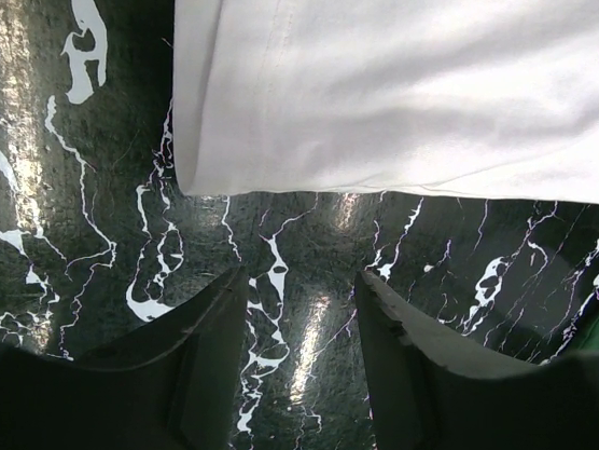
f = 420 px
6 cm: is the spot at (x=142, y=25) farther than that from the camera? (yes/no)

Yes

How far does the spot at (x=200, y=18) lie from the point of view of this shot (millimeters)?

146 mm

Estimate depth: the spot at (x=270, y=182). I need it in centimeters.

17.6 cm

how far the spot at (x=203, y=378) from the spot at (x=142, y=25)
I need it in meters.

0.118 m

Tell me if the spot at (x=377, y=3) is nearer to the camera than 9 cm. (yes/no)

No

